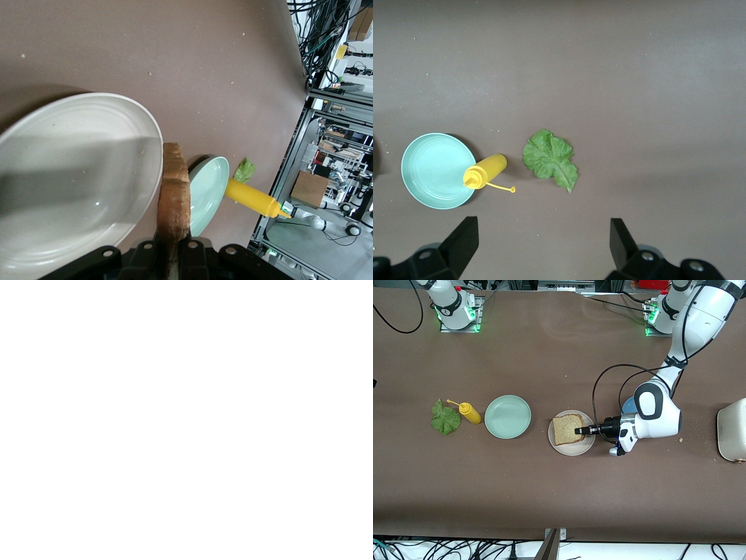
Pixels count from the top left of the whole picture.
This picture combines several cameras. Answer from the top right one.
depth of the lettuce at pixel (x=550, y=159): 558 mm.
the lettuce at pixel (x=550, y=159) real width: 145 mm.
